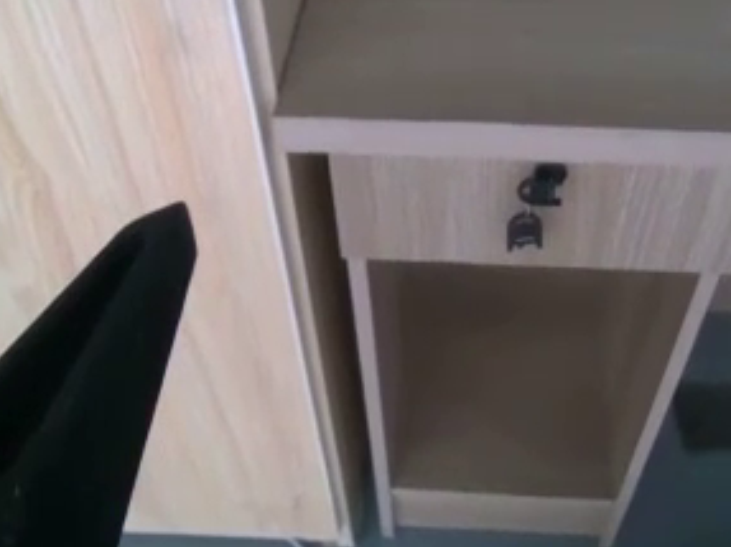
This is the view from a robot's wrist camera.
**Figure out the depth difference between the spot at pixel <261, 380> and the closer spot at pixel <418, 44>
Measure in mm. Roughly is fine.**
176 mm farther.

**Depth of the spot at pixel <161, 75> from the viewer? Measure in mm. Roughly is fine.**
Maybe 494 mm.

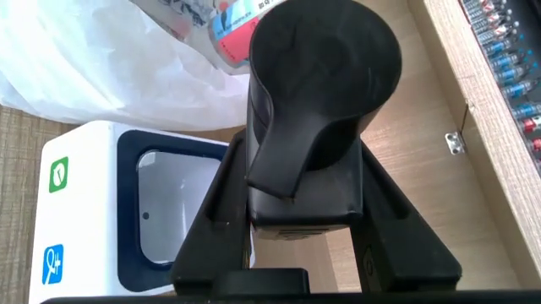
**Figure out the depth difference between the spot at pixel <474, 250> and the closer scanner near <111, 210>
Measure in mm. Roughly is fine.**
192 mm farther.

**Depth of the bag near <101, 76> from the viewer? Measure in mm. Roughly is fine.**
Maybe 145 mm.

